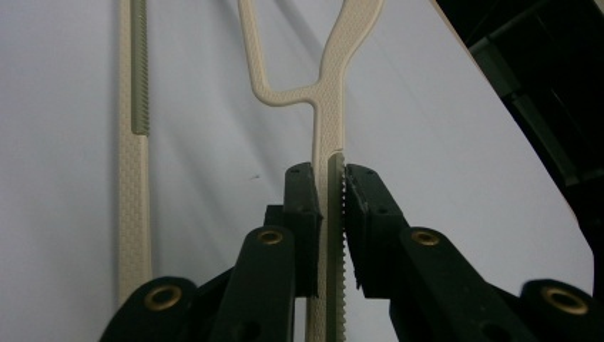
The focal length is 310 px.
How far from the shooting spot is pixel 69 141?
0.12 m

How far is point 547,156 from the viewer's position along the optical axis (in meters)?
1.15

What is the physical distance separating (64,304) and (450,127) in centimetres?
31.2

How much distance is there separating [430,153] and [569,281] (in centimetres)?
21.0

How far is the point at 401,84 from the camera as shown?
281 mm

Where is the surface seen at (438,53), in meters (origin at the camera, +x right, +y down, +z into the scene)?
(0.158, -0.135, 0.356)

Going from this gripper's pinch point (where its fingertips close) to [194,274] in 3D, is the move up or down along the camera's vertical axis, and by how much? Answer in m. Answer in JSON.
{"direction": "down", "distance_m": 0.036}

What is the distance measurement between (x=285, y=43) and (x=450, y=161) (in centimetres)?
17.6

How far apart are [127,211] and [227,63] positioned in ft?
0.35

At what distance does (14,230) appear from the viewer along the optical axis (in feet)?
0.33

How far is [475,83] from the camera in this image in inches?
15.11

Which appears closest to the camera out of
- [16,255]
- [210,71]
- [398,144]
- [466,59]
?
[16,255]

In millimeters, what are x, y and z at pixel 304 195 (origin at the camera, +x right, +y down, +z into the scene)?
(1, 6, 79)

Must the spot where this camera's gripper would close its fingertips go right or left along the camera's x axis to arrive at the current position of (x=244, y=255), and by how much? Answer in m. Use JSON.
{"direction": "left", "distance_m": 0.020}

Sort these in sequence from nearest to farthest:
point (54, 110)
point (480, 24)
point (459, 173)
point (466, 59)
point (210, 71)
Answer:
1. point (54, 110)
2. point (210, 71)
3. point (459, 173)
4. point (466, 59)
5. point (480, 24)

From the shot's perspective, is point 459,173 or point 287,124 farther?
point 459,173

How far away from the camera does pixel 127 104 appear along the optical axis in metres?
0.13

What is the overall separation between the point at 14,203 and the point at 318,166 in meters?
0.10

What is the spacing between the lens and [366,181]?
0.274ft

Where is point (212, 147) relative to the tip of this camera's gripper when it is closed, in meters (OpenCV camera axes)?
(-0.053, -0.018, 0.041)

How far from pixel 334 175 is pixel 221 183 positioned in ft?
0.24

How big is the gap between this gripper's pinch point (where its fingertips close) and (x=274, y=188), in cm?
5.6

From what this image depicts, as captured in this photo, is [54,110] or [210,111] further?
[210,111]

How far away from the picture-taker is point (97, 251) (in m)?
0.11

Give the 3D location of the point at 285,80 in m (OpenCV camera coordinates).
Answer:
(-0.010, -0.058, 0.200)

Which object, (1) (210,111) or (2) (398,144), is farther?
(2) (398,144)

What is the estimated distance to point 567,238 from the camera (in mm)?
353
